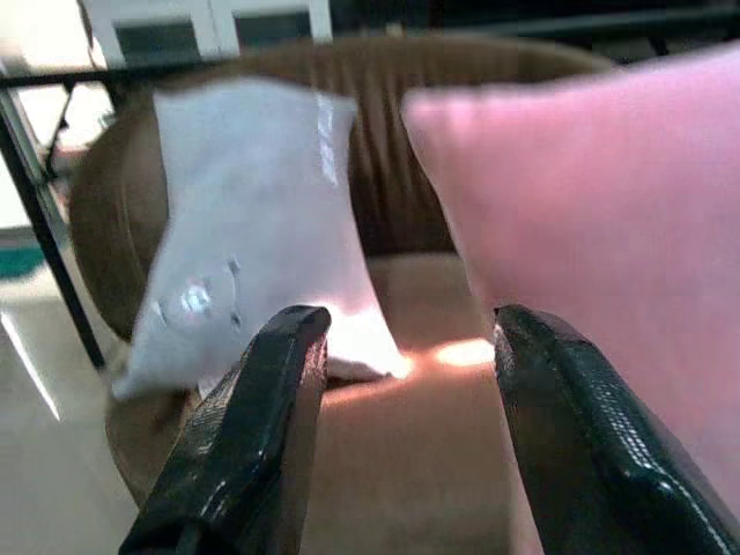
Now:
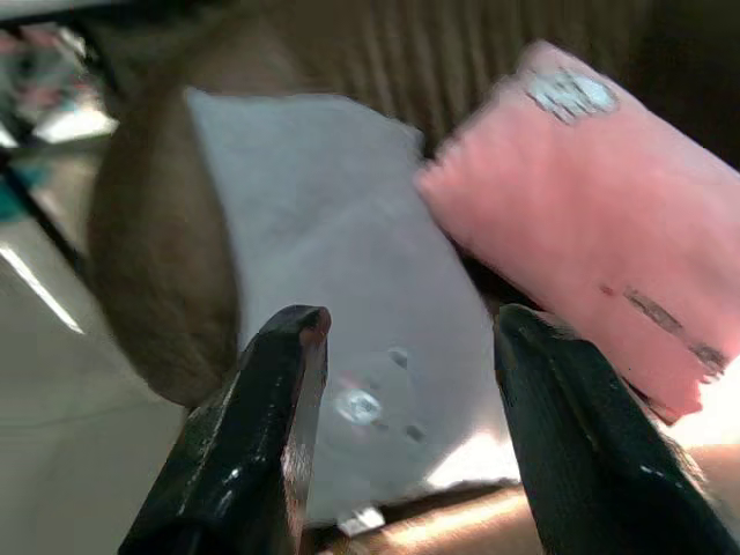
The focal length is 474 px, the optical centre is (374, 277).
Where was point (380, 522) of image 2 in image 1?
hidden
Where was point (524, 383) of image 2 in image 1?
on the gripper
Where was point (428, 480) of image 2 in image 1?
hidden
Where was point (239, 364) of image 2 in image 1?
on the gripper
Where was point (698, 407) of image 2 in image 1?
hidden
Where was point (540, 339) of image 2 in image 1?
on the gripper
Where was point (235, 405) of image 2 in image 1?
on the gripper
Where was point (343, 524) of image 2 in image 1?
hidden
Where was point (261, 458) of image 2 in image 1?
on the gripper
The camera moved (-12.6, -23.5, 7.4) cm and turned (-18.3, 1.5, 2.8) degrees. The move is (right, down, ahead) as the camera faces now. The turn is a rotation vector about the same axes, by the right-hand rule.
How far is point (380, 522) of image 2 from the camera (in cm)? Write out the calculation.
Same point in image 1: hidden, so can't triangulate
Depth ≈ 40.6 cm
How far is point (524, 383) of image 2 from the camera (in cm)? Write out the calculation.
Same point in image 1: it moves with the camera, so can't triangulate
Depth ≈ 8.4 cm
